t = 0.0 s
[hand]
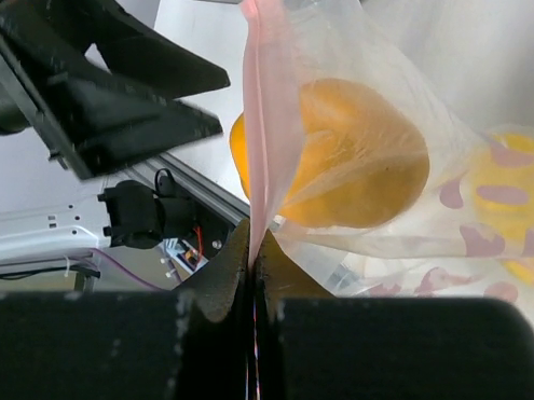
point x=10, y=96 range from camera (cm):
21.7
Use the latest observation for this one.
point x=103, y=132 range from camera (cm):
22.2
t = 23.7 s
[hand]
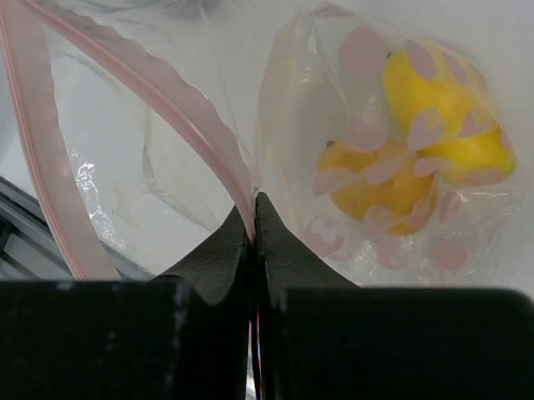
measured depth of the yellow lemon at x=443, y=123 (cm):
31.2
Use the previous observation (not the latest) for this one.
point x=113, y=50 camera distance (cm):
25.7
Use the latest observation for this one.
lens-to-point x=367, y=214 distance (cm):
32.9
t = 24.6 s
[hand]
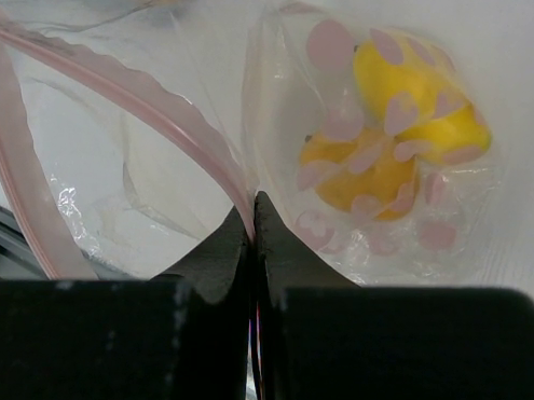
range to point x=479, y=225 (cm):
33.1
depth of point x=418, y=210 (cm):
33.1
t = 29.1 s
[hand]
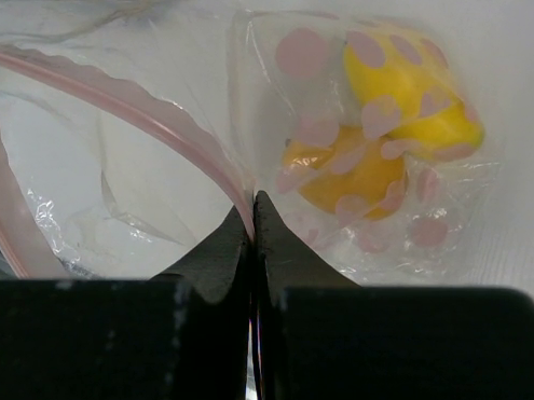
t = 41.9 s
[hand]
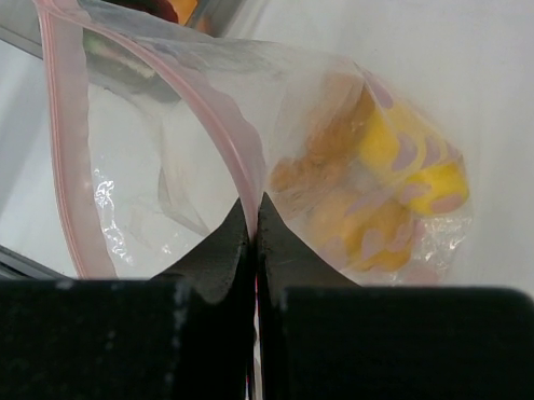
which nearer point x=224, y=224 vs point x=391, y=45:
point x=224, y=224
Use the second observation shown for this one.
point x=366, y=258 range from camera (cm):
33.7
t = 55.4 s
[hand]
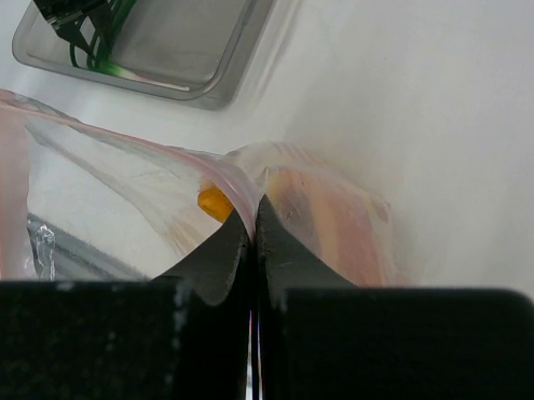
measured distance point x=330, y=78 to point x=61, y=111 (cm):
36.9
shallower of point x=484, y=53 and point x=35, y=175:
point x=484, y=53
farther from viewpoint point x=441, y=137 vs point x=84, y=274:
point x=84, y=274
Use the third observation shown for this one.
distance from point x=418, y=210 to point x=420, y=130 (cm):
6.1
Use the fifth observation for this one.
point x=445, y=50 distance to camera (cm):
39.8
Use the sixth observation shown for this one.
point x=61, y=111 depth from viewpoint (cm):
56.8
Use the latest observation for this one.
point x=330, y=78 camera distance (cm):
47.1
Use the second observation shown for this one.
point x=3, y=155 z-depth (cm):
48.1
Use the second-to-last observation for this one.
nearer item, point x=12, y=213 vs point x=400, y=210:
point x=400, y=210
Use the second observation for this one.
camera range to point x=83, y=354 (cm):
3.2
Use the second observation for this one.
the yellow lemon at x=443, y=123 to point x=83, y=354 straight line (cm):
32.2
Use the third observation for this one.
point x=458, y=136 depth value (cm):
31.0
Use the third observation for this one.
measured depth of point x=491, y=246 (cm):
33.0
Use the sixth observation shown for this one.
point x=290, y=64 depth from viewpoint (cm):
48.9
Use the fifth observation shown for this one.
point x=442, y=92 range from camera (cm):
39.0
